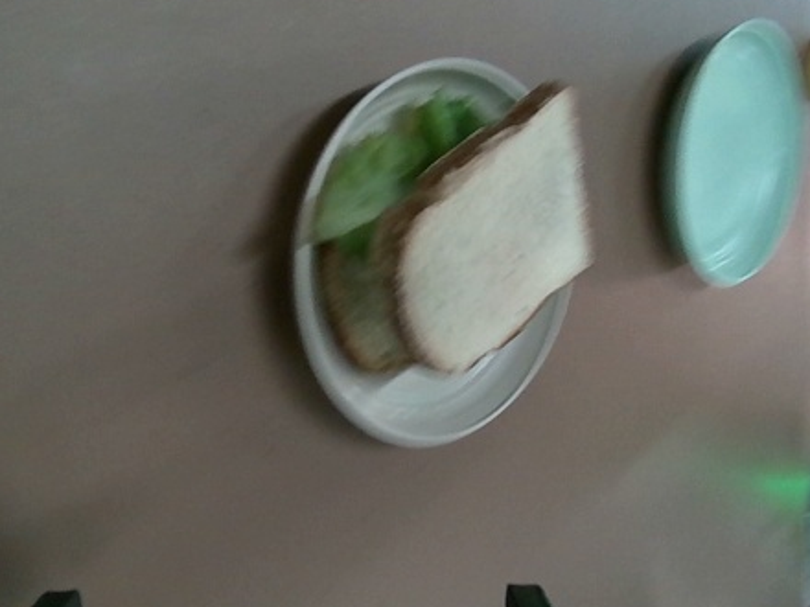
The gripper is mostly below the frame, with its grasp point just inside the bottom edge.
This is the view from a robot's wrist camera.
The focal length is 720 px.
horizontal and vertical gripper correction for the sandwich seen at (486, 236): 0.08 m right, 0.09 m up.
